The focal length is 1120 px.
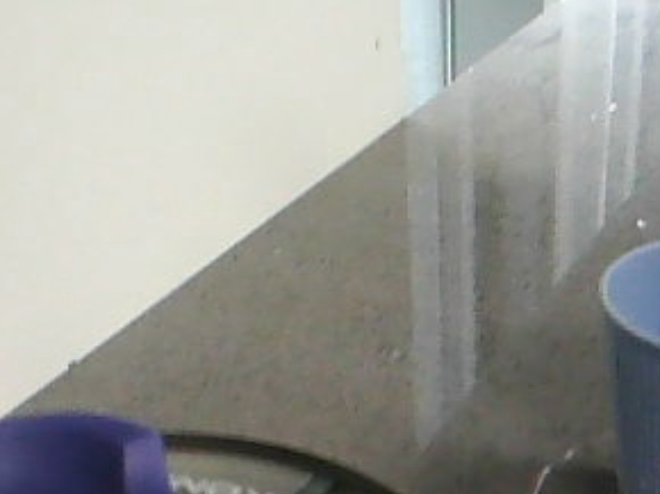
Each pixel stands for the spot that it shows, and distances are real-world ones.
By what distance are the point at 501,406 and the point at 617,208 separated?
0.210 meters

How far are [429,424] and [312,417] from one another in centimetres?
5.4

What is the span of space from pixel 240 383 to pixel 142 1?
195mm

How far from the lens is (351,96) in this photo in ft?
2.487

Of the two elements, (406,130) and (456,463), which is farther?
(406,130)

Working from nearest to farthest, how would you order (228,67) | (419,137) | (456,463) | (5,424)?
(5,424)
(456,463)
(228,67)
(419,137)

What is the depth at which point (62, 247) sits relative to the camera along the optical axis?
546 mm

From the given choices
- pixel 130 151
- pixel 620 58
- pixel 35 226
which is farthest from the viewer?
pixel 620 58

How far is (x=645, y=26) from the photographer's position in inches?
38.11

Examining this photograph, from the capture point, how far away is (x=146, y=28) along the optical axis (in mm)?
567

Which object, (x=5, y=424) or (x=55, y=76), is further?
(x=55, y=76)

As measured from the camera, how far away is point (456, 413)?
51.5 centimetres

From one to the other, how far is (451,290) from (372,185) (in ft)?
0.457

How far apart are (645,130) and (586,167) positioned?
72mm

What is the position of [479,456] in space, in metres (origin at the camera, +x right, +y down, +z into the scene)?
(0.065, 0.091, 0.486)

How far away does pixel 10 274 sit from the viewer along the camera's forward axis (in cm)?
51.9

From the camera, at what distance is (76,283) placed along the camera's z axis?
0.559 m

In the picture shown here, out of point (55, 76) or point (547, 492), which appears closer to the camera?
point (547, 492)

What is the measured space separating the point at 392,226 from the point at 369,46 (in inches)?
6.08

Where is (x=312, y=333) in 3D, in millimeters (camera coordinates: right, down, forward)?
(-9, 45, 580)

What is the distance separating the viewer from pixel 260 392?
538 millimetres

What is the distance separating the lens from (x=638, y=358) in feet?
1.267

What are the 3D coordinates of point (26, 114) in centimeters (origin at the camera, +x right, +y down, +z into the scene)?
(-13.7, -5.9, 50.9)
